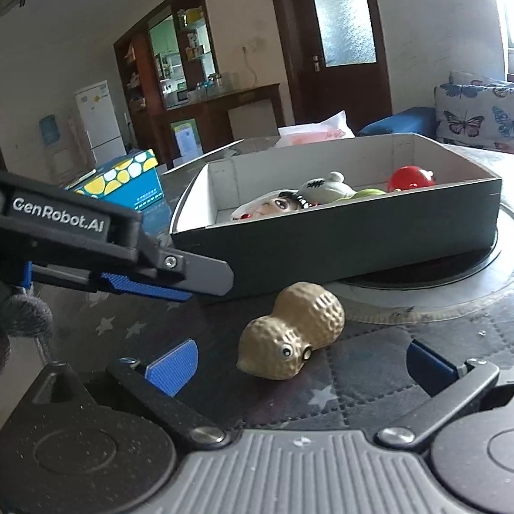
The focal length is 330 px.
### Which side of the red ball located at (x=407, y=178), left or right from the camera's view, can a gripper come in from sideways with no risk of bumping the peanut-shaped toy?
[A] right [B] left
A

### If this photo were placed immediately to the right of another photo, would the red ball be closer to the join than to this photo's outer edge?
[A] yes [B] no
B

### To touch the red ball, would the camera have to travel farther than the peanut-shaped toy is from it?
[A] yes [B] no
A

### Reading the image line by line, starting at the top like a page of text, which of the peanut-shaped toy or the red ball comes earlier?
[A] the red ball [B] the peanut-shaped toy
A

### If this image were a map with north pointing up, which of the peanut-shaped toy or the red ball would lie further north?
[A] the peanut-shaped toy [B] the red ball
B

